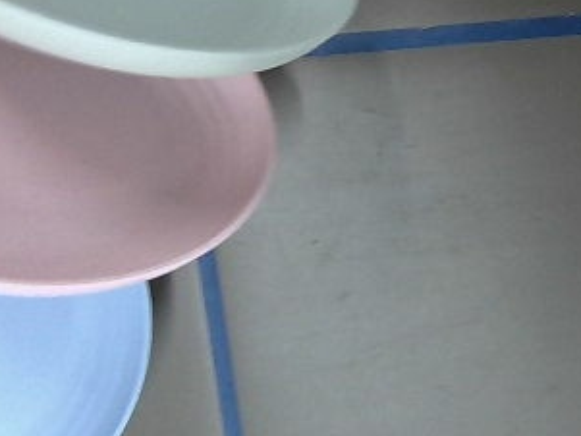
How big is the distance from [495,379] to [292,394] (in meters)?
0.108

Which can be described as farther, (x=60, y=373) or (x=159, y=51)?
(x=60, y=373)

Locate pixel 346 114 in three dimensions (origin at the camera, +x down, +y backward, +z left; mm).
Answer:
(-52, -445, -28)

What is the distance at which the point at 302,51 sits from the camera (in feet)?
1.039

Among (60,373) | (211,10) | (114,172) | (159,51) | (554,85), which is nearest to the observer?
(159,51)

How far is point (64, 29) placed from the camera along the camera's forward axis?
0.911 ft

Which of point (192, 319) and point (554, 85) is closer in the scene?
point (554, 85)

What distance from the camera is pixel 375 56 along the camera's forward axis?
43.7 centimetres

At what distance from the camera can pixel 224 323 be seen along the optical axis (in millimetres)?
480

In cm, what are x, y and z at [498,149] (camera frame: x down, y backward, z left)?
(-3.4, -44.1, -10.4)

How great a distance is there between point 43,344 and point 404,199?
19.2 centimetres

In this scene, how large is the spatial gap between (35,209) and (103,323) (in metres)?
0.118

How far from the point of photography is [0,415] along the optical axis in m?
0.461

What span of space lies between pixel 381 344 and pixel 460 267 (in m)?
0.059

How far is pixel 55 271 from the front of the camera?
1.039 feet

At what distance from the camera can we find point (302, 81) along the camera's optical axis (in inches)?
17.48

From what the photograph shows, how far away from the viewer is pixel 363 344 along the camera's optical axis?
474 mm

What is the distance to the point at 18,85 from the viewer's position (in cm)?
37.7

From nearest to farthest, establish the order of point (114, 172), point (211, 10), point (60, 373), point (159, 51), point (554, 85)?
point (159, 51), point (211, 10), point (114, 172), point (554, 85), point (60, 373)

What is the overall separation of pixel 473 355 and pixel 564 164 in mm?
112

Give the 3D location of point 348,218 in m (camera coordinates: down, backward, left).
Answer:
(0.000, -0.458, -0.030)

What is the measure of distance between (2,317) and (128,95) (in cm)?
14.2

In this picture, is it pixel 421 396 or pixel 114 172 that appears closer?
pixel 114 172
